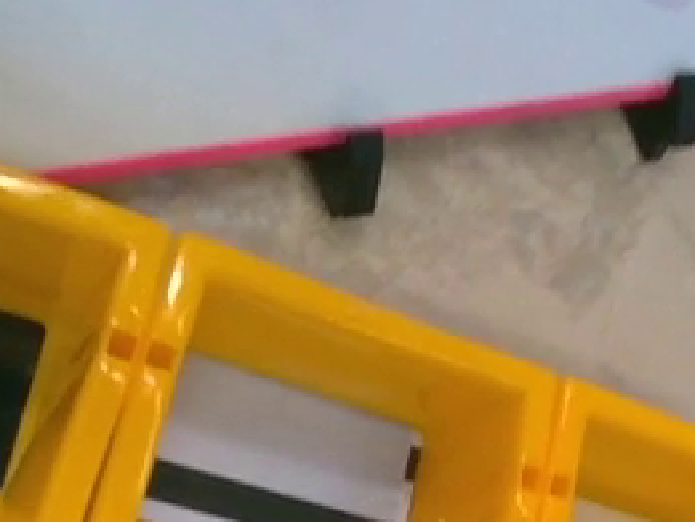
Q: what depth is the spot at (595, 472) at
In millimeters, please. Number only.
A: 379
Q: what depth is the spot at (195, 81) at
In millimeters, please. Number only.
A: 364
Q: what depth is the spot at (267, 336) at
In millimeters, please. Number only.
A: 338
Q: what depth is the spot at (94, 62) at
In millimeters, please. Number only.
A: 347
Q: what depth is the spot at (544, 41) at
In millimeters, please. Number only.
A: 416
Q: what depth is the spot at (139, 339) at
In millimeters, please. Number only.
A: 294
